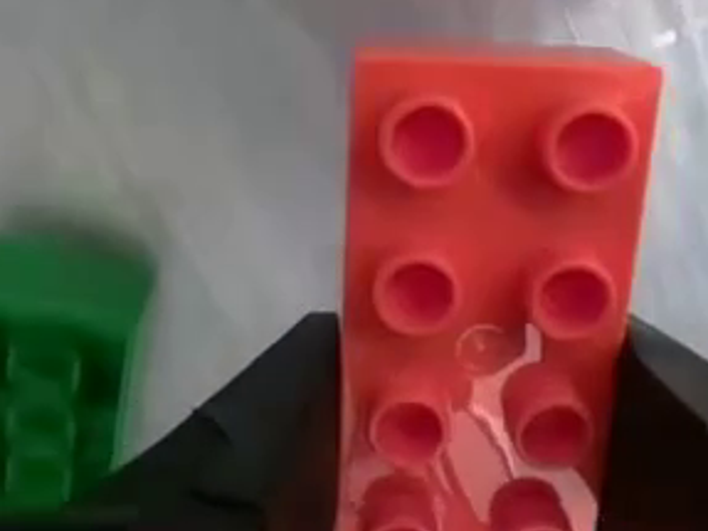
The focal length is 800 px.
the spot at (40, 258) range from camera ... 151 mm
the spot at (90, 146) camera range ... 147 mm
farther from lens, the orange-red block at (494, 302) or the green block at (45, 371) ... the green block
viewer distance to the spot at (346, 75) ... 136 mm
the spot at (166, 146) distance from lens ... 146 mm
